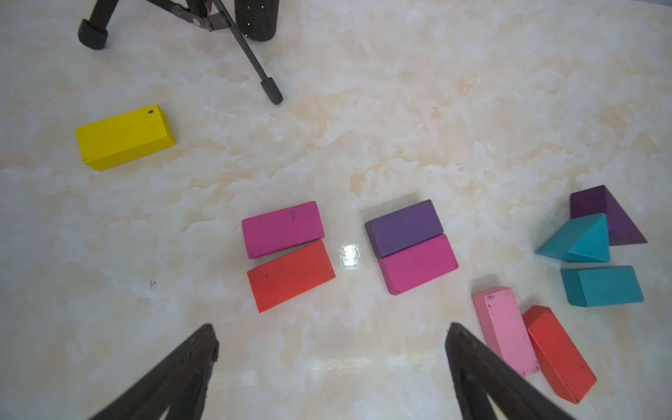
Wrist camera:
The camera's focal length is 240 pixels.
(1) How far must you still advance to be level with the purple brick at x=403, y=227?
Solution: 0.104 meters
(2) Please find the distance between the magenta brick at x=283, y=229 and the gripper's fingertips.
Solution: 0.101 meters
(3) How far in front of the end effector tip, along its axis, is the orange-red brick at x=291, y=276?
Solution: 0.072 meters
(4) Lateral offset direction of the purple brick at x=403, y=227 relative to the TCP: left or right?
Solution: Right
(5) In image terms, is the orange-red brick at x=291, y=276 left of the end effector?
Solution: Yes
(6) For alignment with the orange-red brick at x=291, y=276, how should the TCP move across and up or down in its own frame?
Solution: 0.031 meters left, 0.036 meters down
